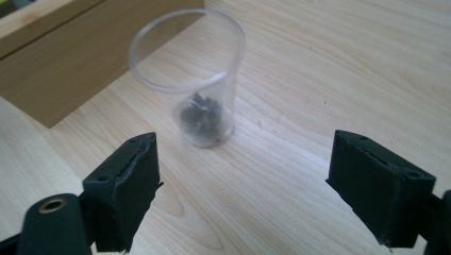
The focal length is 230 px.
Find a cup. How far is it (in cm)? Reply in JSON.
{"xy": [186, 50], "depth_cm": 19.5}
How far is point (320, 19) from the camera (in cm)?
28.5
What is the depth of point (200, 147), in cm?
20.7
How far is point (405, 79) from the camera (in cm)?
23.0
